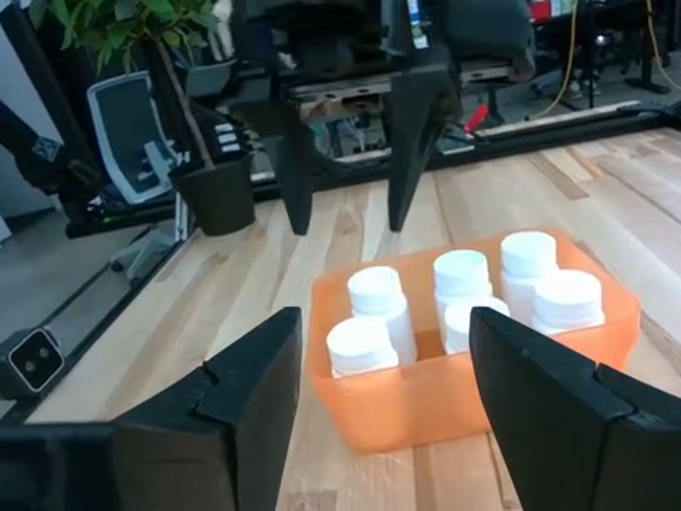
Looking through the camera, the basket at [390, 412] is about 25.5 cm away.
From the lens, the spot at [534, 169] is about 62.9 cm away.
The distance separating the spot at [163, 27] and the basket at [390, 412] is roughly 52.8 cm.
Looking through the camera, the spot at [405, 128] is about 22.7 cm away.
